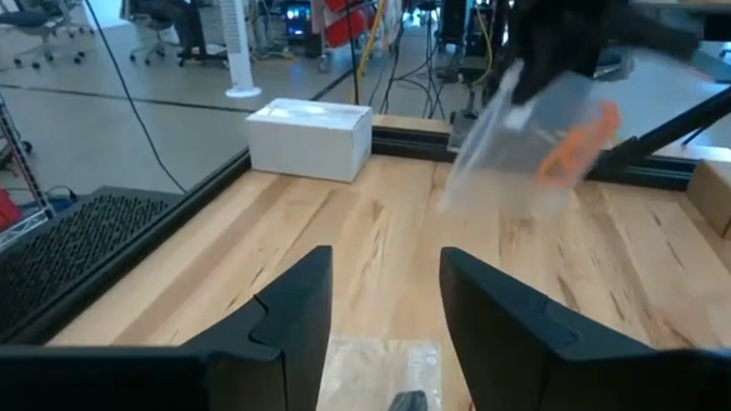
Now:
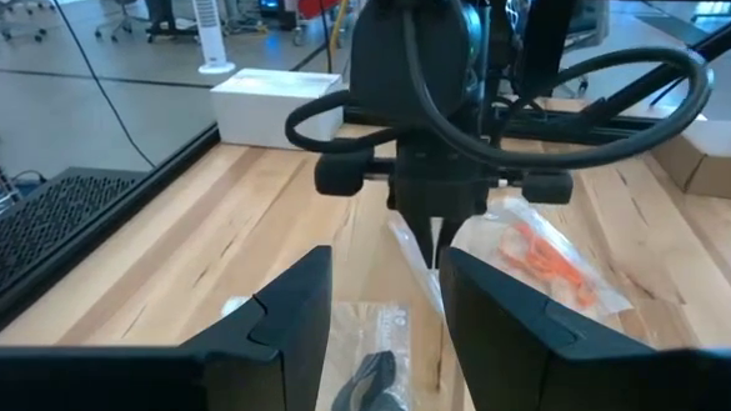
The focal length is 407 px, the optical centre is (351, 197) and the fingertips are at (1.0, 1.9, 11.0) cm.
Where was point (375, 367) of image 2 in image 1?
[407, 407]
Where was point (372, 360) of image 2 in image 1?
[404, 399]
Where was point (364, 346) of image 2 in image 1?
[395, 385]
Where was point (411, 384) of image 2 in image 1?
out of view
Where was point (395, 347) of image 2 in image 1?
[427, 387]
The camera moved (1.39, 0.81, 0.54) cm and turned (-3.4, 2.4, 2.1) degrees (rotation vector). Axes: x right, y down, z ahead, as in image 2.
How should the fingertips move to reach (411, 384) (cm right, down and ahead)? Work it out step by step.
Same point in image 1: out of view, so can't triangulate
Depth ≈ 28.0 cm
Right of the camera ≈ 4.2 cm
Down from the camera ≈ 13.0 cm
Offset = (right, down, depth) − fingertips = (4.2, 13.0, 28.0) − (1.0, 1.9, 11.0) = (3.2, 11.1, 17.0) cm
Between the fingers? no
